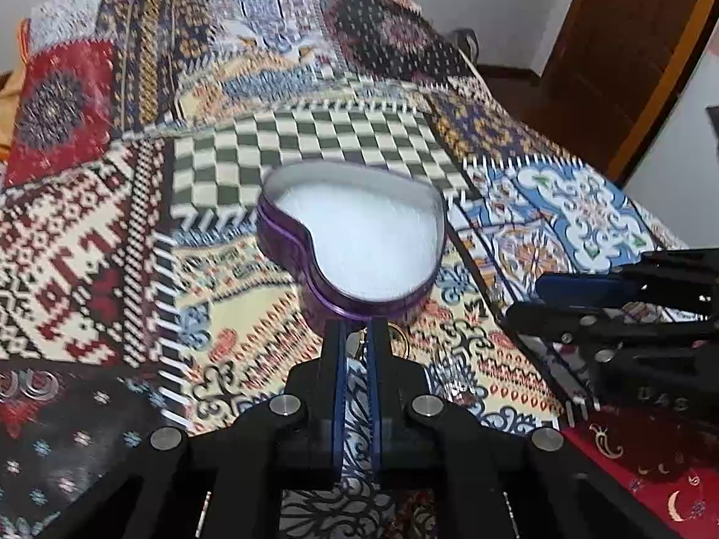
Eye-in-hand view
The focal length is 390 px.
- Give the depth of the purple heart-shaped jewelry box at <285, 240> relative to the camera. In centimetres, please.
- 18.0 centimetres or so.
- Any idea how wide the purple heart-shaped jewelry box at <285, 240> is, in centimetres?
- Just about 9.2 centimetres.
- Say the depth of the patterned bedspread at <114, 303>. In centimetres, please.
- The patterned bedspread at <114, 303> sits about 17.0 centimetres away.
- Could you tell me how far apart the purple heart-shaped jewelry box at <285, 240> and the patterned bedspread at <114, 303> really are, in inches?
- 3.9 inches or so.
